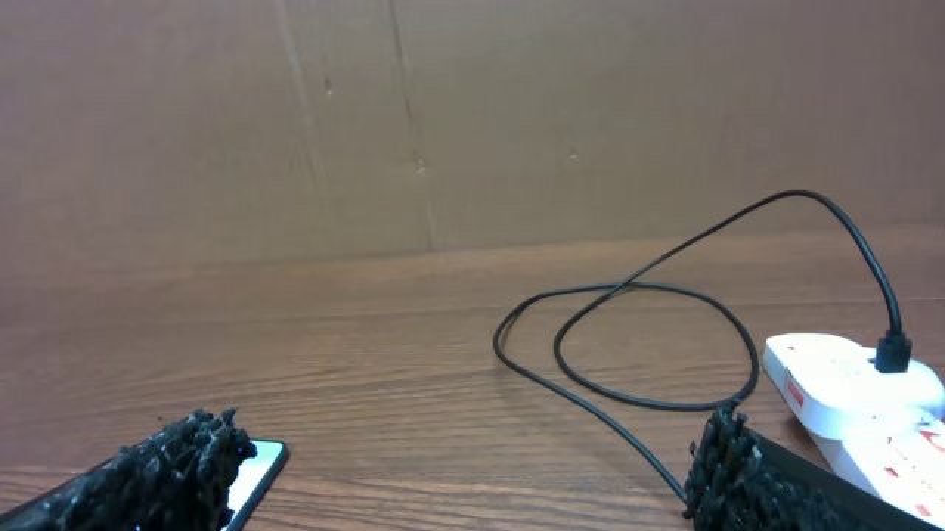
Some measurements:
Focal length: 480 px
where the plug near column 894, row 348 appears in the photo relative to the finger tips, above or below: above
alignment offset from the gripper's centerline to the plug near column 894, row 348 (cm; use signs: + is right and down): (+23.2, +8.0)
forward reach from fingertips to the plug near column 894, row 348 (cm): 14.7
